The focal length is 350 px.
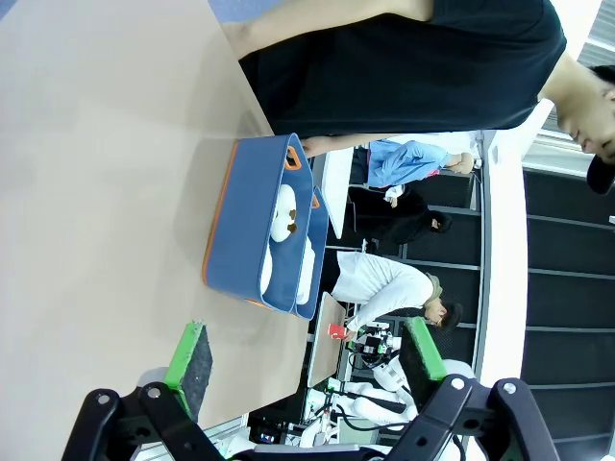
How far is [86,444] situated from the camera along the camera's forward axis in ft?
0.219

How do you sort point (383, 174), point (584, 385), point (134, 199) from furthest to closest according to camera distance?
point (584, 385) > point (383, 174) > point (134, 199)

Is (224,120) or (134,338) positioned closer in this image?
(134,338)

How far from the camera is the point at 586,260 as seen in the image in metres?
3.522

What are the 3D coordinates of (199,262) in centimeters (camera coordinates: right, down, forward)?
(-15.5, 3.9, 48.3)

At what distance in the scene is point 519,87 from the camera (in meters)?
0.566

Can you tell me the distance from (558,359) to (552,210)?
1.937 metres

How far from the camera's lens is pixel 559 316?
3508mm

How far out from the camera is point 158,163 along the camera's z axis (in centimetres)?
37.3

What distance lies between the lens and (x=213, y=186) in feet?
1.644

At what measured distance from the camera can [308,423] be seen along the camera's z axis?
6.384 ft

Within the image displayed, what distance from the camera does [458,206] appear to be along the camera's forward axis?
426.8 centimetres

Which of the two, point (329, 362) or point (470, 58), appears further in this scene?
point (329, 362)

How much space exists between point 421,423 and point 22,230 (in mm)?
289

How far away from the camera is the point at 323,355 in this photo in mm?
2161

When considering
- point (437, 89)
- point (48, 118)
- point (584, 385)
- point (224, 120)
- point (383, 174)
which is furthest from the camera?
point (584, 385)

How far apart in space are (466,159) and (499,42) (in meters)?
1.988

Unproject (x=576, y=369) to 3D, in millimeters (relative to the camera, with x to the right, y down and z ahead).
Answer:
(3471, 1726, 3293)

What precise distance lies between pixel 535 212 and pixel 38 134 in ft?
15.811

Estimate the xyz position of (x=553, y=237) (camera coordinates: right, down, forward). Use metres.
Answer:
(3.166, 0.026, 3.711)

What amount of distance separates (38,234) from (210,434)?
0.800 metres

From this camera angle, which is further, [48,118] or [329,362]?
[329,362]

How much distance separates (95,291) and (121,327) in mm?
59
